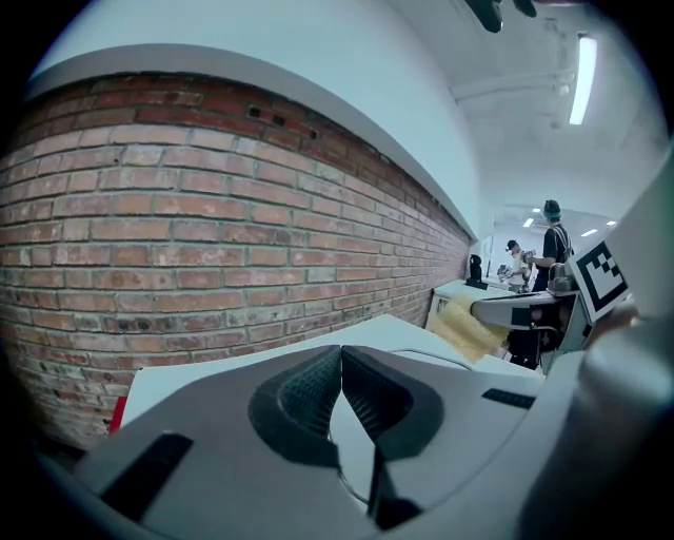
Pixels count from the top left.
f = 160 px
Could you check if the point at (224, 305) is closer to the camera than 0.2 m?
No.
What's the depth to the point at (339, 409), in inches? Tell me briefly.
Measured from the camera, the point at (339, 409) is 9 in away.
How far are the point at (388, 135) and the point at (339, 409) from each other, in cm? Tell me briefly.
The point at (388, 135) and the point at (339, 409) sit about 75 cm from each other.
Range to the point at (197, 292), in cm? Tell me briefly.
In this image, the depth of the point at (197, 292) is roughly 32 cm.
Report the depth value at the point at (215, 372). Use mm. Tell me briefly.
From the lens, the point at (215, 372) is about 235 mm away.
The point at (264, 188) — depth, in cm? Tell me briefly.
The camera is separated from the point at (264, 188) by 38 cm.
